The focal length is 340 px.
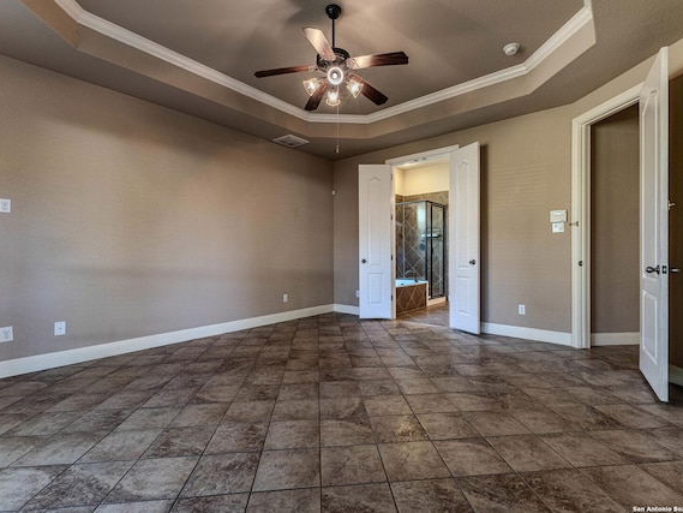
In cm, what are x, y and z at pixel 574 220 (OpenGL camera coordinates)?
(250, 39, -353)

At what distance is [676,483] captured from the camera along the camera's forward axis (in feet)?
4.72

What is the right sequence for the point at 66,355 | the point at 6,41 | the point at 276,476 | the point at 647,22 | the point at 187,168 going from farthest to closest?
the point at 187,168
the point at 66,355
the point at 6,41
the point at 647,22
the point at 276,476

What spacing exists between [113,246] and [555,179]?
4743mm

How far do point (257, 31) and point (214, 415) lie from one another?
9.79 ft

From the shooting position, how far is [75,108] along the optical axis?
3.19m

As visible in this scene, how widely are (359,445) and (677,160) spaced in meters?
3.09

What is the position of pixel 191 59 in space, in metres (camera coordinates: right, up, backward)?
(-1.46, 1.92, -3.32)

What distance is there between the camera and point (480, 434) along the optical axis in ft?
6.15

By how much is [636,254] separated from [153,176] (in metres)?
5.36

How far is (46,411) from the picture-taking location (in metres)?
2.24

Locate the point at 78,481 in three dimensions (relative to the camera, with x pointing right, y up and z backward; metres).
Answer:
(-1.19, -1.01, -1.55)

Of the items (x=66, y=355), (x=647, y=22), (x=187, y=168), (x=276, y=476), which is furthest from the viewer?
(x=187, y=168)

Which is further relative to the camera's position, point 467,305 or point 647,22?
point 467,305

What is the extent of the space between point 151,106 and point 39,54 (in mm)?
976

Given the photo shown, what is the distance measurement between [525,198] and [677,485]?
3084mm

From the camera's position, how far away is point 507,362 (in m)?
3.10

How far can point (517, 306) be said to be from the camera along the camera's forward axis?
3.98m

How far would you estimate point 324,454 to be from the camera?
1.71 metres

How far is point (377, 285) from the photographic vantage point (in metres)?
5.13

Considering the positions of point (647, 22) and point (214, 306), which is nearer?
point (647, 22)

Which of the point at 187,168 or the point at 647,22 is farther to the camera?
the point at 187,168

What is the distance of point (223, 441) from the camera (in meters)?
1.85
